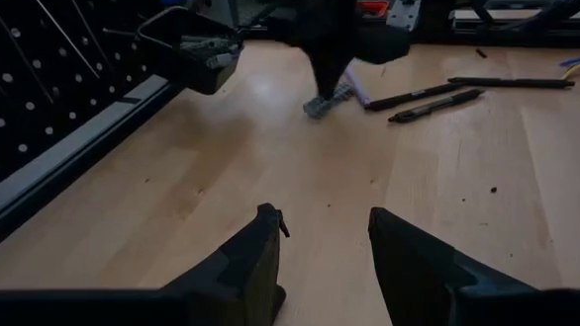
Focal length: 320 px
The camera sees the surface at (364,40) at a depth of 321 mm.
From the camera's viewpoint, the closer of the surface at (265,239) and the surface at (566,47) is the surface at (265,239).
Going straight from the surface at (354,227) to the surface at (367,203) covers 30 mm.
